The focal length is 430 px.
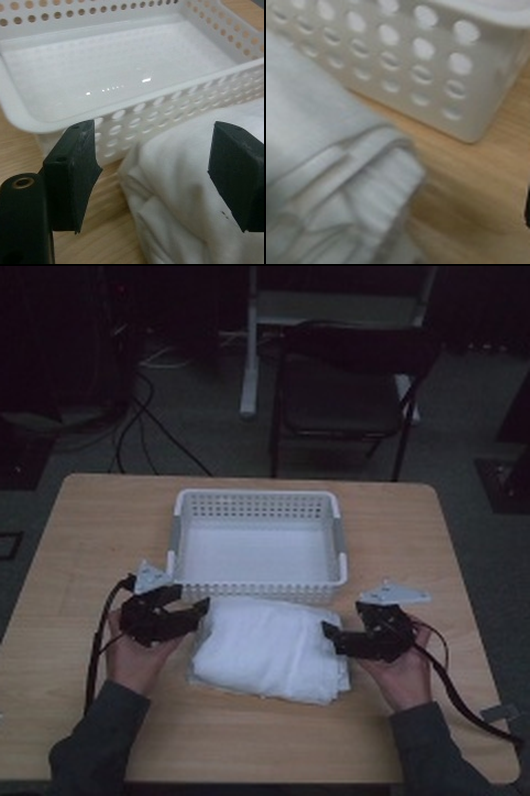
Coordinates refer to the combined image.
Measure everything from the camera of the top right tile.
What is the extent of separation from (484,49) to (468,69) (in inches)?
0.51

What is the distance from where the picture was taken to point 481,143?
0.20 metres

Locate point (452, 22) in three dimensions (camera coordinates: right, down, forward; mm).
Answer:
(18, -36, 144)

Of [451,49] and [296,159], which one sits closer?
[296,159]

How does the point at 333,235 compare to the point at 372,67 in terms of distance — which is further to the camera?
the point at 372,67

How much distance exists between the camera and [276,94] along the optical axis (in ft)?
0.42

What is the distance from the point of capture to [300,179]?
10.9 centimetres

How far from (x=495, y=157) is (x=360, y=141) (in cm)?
9.2

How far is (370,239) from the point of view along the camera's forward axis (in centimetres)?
11.9

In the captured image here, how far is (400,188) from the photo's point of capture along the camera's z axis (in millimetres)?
129

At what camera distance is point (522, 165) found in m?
0.20

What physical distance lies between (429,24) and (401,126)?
6.9 centimetres

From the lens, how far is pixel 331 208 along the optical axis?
0.382 feet

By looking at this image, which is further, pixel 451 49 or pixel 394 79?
pixel 394 79

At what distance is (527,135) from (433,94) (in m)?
0.06

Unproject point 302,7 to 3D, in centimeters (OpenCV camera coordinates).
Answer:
(-4.1, -5.4, 17.9)

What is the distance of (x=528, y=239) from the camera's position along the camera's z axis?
17.9cm
